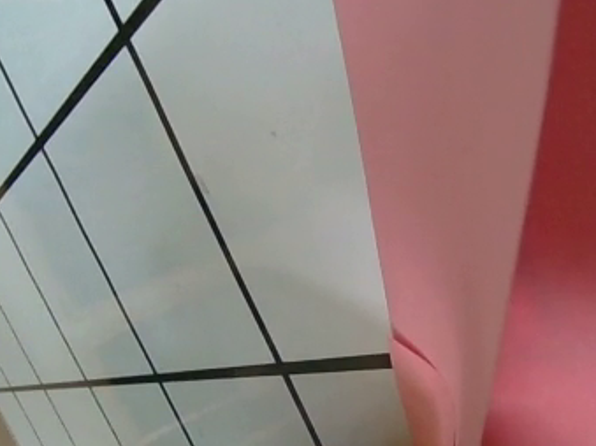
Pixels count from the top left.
The real-world distance between the spot at pixel (53, 130) and the spot at pixel (255, 62) is approximately 0.132 metres.
The camera depth at the spot at pixel (125, 253) is 0.257 metres.
The spot at pixel (34, 136) is at a depth of 0.281 metres.
The spot at pixel (255, 62) sits deeper in the scene than the spot at pixel (561, 150), by 0.057 metres.
The Euclidean distance from the spot at pixel (125, 253) to the spot at pixel (34, 136) measures 0.063 metres.
Of the spot at pixel (53, 130) and the spot at pixel (322, 95), the one sitting further away is the spot at pixel (53, 130).
